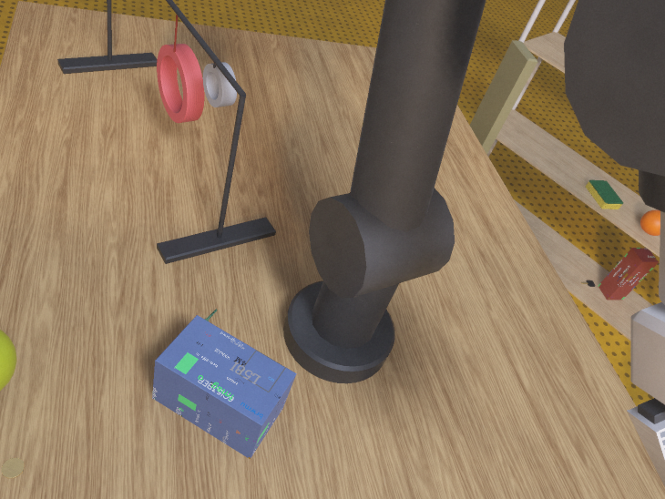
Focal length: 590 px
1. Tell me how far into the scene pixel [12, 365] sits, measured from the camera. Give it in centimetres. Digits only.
56.8
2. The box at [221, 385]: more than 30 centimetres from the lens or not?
Yep.
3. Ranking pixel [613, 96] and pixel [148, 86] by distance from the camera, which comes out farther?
pixel [148, 86]
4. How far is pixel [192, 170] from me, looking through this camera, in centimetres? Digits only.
88.3
